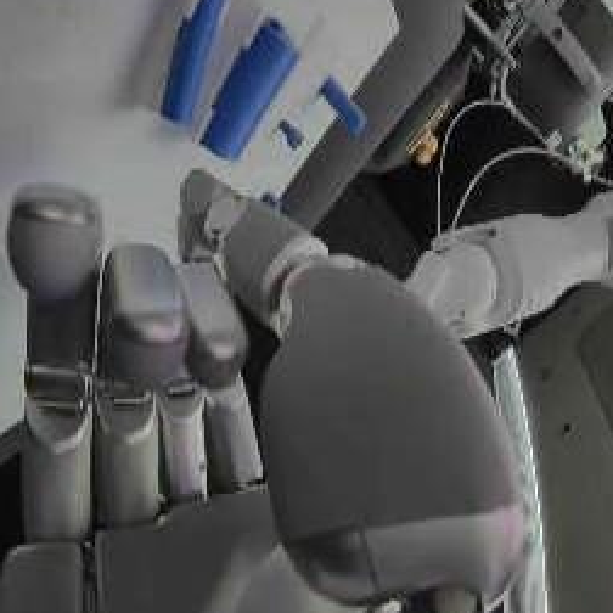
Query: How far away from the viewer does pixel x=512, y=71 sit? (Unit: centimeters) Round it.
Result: 103 centimeters.
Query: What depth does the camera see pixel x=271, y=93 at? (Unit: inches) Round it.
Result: 6 inches.
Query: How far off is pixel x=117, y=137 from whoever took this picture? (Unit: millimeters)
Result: 130 millimeters.
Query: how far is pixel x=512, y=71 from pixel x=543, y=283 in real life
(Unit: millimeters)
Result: 1082 millimeters.
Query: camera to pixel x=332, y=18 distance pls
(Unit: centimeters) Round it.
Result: 19 centimeters.
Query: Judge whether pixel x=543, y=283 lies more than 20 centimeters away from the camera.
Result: Yep.
